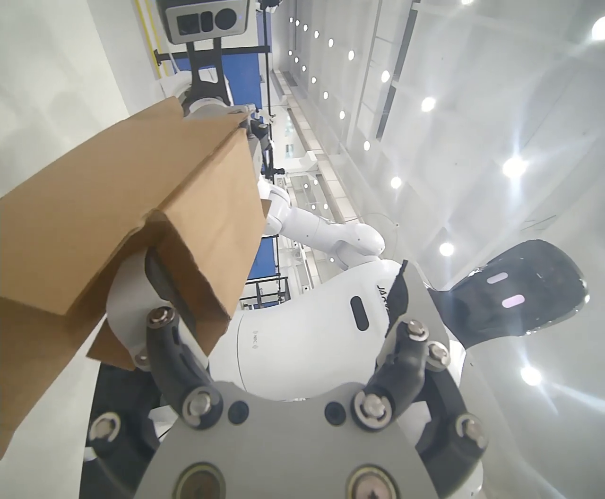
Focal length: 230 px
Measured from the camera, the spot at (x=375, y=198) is 5.64 m away.
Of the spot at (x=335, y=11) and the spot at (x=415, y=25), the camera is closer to the spot at (x=415, y=25).
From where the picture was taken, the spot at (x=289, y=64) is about 7.20 m away.
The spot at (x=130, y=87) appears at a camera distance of 1.67 m.
